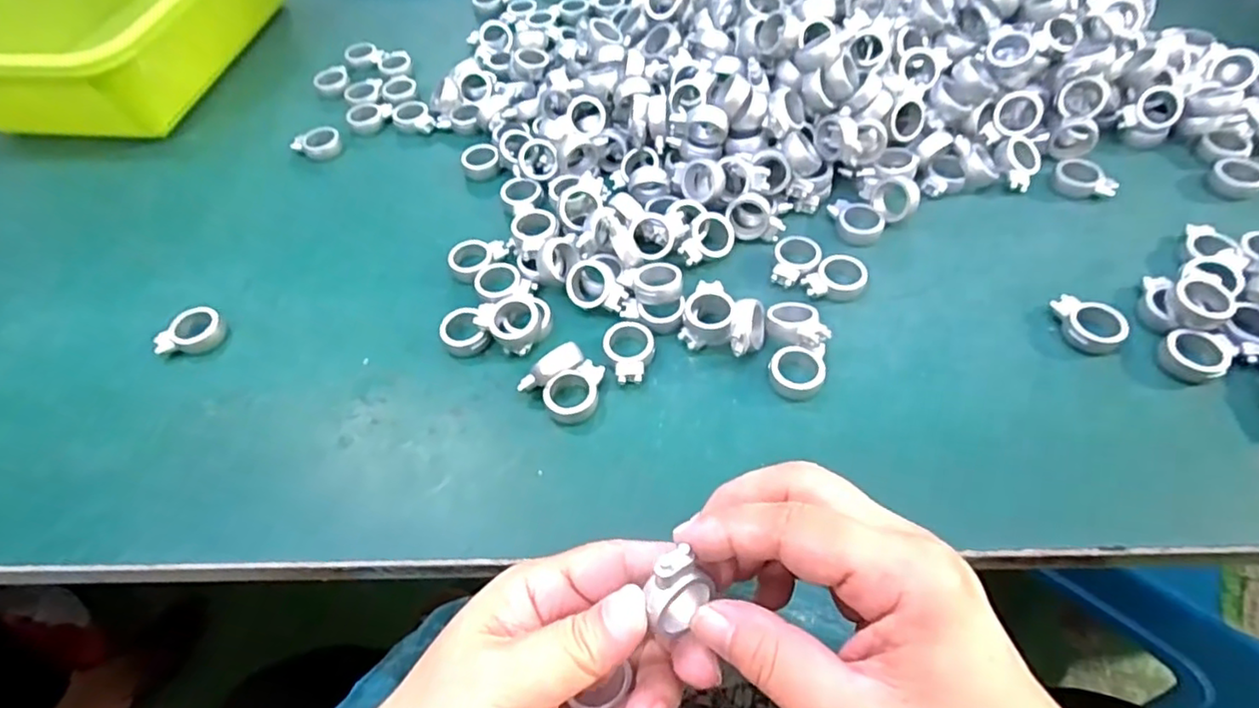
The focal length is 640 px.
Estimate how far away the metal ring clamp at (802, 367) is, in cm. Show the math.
Edges: (768, 371), (826, 371)
Physical span ≈ 2.9 cm
Span in the image = 826 − 768 = 58 px
Depth = focal length × physical span / span in the image = 640 × 2.9 / 58 = 32.0 cm
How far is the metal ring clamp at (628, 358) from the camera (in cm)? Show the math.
Edges: (628, 321), (628, 383)
Physical span ≈ 3.2 cm
Span in the image = 383 − 321 = 62 px
Depth = focal length × physical span / span in the image = 640 × 3.2 / 62 = 33.0 cm
